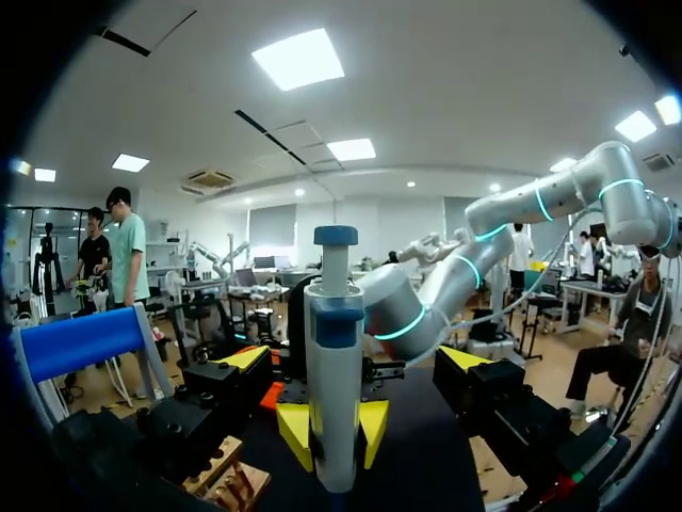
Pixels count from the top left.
What depth would a depth sensor at the camera report for the point at [407, 306]? A rough figure will do. Tell me briefly.
It's roughly 0.3 metres from the lens.
Tell me the distance from the viewpoint to the point at [497, 278]. A rough figure will do. Tell me briefly.
About 2.0 metres from the camera.
Compared with the point at [407, 224], is the point at [367, 177] farther from the camera?
No.
How much distance separates the camera from the point at [426, 445]? A rough figure will do. Tell me briefly.
0.3 metres or so.
Find the depth of the point at [482, 304]. A rough figure will do. Tell me briefly.
I'd estimate 4.2 metres.
Guess how far the point at [460, 264] is from the lens. A rough figure will do. Tell me briefly.
0.4 metres.
So how far is the point at [367, 177] from the point at [407, 306]? A rough figure will do. Tell me briefly.
Roughly 3.9 metres in a straight line.
